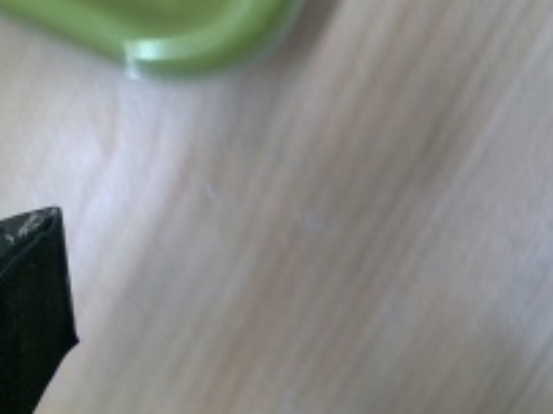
(1) Can you tell how far the spot at pixel (491, 235) is from the camera?
Solution: 138 mm
(2) what is distance of the spot at pixel (50, 251) to the camera
Solution: 88 mm
(3) does the camera sit more than 80 mm from the spot at pixel (167, 325)
Yes or no?
Solution: yes
(4) Tell me the distance from the camera to the spot at pixel (50, 55).
Solution: 133 mm
